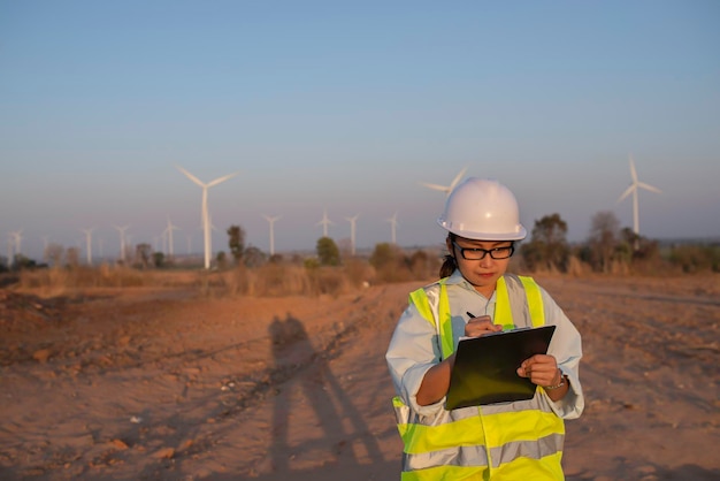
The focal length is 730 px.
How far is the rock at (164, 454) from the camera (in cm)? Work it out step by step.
Endpoints: (152, 454), (175, 452)
Real size: about 22.0 cm
Apparent size = sqrt((175 - 152)^2 + (454 - 452)^2) = 23 px
Distance from the camera = focal length * real size / apparent size = 730 * 22.0 / 23 = 698.3 cm
